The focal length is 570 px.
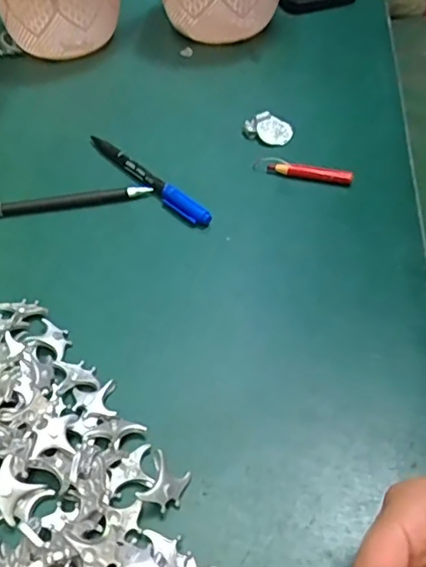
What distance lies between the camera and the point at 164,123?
0.496 meters

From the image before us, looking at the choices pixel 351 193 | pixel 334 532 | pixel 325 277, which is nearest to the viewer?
pixel 334 532

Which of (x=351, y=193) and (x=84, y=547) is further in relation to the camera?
(x=351, y=193)

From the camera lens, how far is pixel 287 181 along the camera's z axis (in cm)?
44.2

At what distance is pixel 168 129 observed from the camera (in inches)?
19.45

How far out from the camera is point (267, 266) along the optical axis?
1.271 ft

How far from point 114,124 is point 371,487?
0.348 meters

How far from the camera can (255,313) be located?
358mm

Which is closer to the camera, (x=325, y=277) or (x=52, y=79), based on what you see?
(x=325, y=277)

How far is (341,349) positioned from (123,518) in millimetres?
158

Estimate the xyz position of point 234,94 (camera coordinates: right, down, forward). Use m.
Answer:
(0.018, -0.166, 0.512)

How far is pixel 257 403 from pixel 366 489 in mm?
70

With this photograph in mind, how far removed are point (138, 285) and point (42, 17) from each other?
303 mm

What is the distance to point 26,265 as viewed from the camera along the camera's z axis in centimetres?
37.7

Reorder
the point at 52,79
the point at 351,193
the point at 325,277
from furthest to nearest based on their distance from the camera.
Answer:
1. the point at 52,79
2. the point at 351,193
3. the point at 325,277

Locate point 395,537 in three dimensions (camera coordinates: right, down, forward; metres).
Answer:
(0.068, 0.095, 0.216)

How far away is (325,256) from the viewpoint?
397 mm

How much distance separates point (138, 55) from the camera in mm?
569

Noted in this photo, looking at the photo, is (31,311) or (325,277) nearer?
(31,311)

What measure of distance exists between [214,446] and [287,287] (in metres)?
0.124

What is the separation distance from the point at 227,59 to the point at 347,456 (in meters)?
0.406

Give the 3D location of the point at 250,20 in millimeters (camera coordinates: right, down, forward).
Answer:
(35, -253, 564)

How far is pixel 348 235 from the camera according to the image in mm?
409
